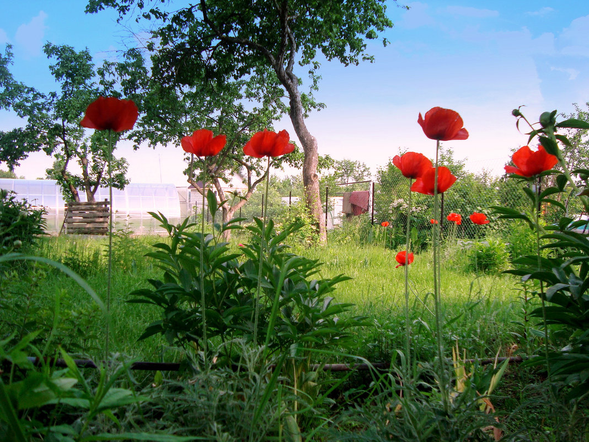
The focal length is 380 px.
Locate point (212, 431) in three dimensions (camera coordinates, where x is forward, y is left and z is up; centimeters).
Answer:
(70, 15, -39)

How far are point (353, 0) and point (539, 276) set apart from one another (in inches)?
382

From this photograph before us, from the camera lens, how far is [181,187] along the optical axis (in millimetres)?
22906

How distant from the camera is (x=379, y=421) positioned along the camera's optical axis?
72cm

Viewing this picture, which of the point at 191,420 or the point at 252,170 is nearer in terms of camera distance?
the point at 191,420

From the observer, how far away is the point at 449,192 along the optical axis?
28.6ft

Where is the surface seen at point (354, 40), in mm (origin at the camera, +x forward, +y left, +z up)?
(9492, -1522, 4545)

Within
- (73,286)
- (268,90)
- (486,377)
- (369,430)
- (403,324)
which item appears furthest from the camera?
(268,90)

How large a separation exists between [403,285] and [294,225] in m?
2.41

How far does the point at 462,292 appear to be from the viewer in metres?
3.04

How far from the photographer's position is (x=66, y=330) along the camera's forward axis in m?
1.06

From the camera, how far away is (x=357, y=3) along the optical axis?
29.6 feet

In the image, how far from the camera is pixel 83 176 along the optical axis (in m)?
14.2

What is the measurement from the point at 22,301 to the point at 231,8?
915 centimetres

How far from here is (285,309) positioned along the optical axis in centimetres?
115

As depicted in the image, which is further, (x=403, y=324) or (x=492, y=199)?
(x=492, y=199)

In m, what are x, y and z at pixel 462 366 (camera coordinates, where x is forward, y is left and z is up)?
(1.03, -0.46, -0.40)

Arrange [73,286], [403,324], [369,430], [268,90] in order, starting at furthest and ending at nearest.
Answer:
[268,90], [73,286], [403,324], [369,430]

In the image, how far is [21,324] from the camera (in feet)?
3.67

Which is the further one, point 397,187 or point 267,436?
point 397,187

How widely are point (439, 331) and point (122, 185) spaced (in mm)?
15722

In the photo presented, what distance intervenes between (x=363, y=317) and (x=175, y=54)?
9.50m

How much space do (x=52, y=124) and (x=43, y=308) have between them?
1482cm
